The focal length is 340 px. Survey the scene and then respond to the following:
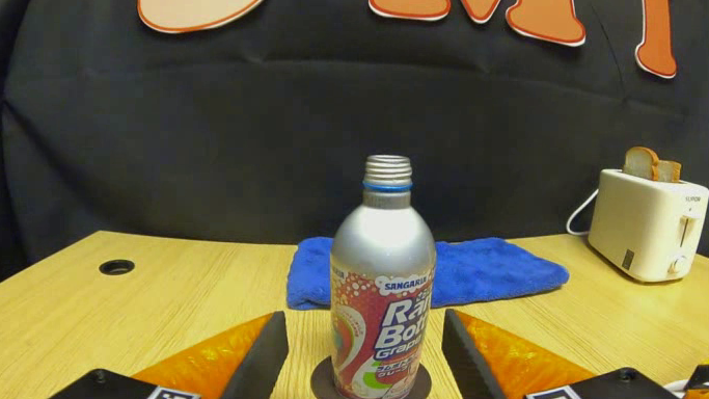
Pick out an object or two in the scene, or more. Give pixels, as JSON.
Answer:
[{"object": "silver water bottle", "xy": [382, 287]}]

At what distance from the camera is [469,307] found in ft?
1.053

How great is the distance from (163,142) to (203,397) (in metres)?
0.454

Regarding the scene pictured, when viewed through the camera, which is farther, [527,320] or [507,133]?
[507,133]

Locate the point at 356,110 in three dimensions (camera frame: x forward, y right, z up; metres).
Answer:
(0.429, 0.003, 0.135)

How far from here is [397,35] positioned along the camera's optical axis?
1.289 ft

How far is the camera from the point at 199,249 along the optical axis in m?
0.443

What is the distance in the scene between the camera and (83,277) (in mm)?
312

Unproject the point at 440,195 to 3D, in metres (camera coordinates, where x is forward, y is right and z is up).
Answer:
(0.486, 0.129, 0.005)

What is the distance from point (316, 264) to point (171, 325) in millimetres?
172

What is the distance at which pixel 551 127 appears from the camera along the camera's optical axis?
45.0 cm

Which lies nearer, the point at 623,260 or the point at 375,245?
the point at 375,245

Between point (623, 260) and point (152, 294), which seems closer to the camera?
point (152, 294)

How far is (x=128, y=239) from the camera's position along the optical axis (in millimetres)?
446

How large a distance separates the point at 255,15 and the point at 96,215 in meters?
0.473

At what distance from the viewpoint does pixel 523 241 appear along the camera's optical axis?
1.746 feet

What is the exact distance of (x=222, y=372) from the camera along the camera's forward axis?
3.98 inches

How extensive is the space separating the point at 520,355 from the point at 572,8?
1.850ft
